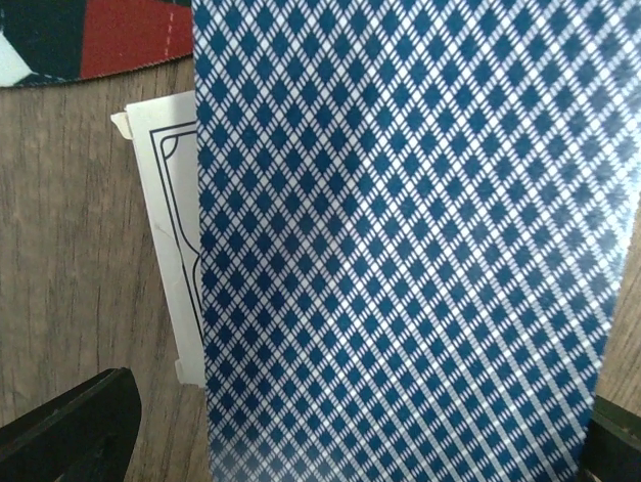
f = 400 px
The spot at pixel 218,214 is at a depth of 7 cm.
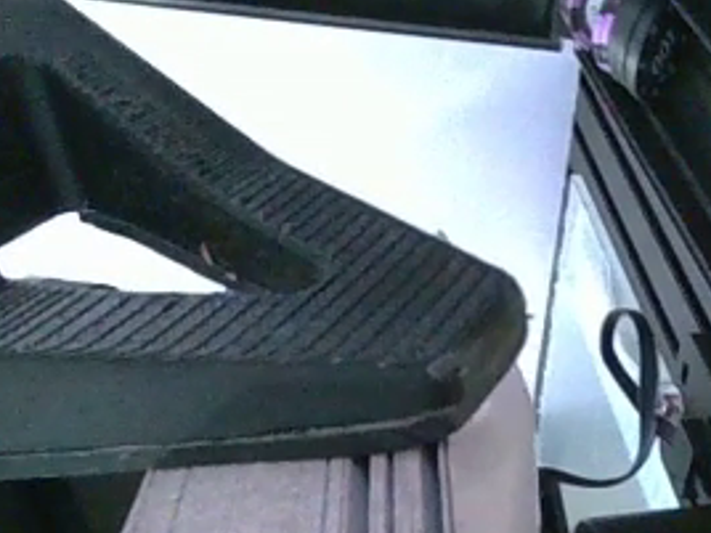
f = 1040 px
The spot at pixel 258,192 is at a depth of 10 cm.
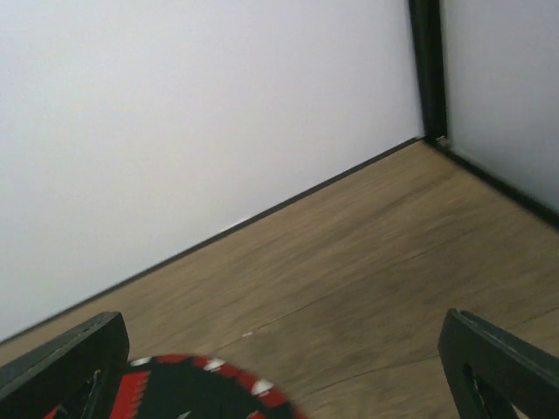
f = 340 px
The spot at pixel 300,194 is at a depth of 52 cm.
